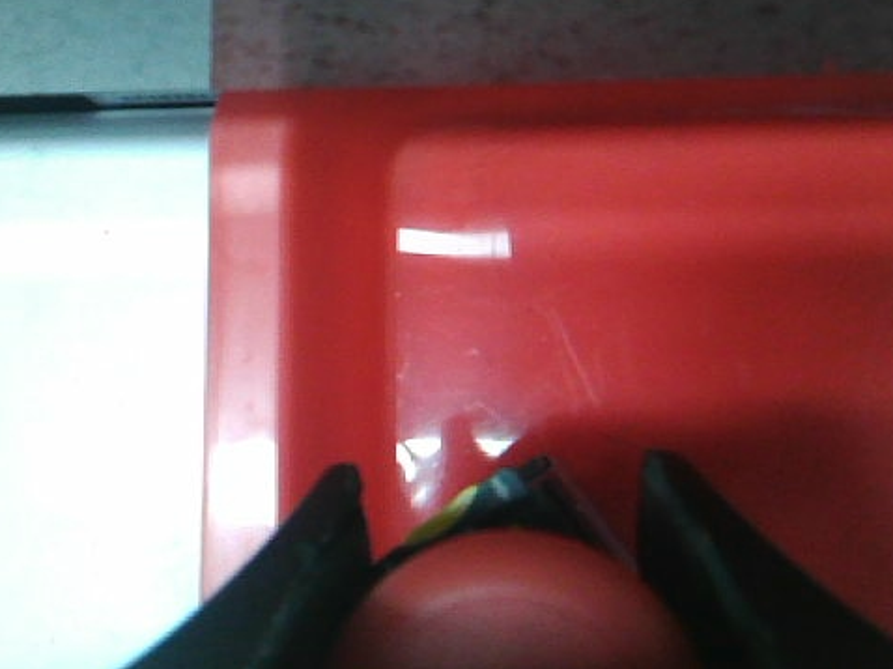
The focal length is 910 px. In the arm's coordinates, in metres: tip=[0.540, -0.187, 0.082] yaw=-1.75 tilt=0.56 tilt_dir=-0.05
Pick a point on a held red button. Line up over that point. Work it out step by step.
Held red button: at (514, 649)
Where the gripper would land: (514, 531)
Error right in the image ~ 0.002 m
Error up in the image ~ -0.009 m
Image right, in the arm's axes = (cos(yaw), sin(yaw)) = (cos(-1.75), sin(-1.75)) = (-0.178, -0.984)
Image up, in the arm's axes = (-sin(yaw), cos(yaw)) = (0.984, -0.178)
Move = error right * image right + error up * image up = 0.002 * (-0.178, -0.984) + (-0.009) * (0.984, -0.178) = (-0.009, 0.000) m
Goal = tip + move = (0.540, -0.187) + (-0.009, 0.000) = (0.531, -0.187) m
Length of the move = sqrt((-0.009)**2 + 0.000**2) = 0.009 m
Lined up to begin with (within 0.02 m)? 0.009 < 0.02, so yes
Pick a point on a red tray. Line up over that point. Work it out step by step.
Red tray: at (744, 268)
Where the gripper would land: (514, 531)
Error right in the image ~ 0.039 m
Error up in the image ~ 0.042 m
Image right, in the arm's axes = (cos(yaw), sin(yaw)) = (cos(-1.75), sin(-1.75)) = (-0.178, -0.984)
Image up, in the arm's axes = (-sin(yaw), cos(yaw)) = (0.984, -0.178)
Move = error right * image right + error up * image up = 0.039 * (-0.178, -0.984) + 0.042 * (0.984, -0.178) = (0.034, -0.046) m
Goal = tip + move = (0.540, -0.187) + (0.034, -0.046) = (0.574, -0.233) m
Length of the move = sqrt(0.034**2 + (-0.046)**2) = 0.057 m
Lined up to begin with (within 0.02 m)? 0.057 >= 0.02, so no
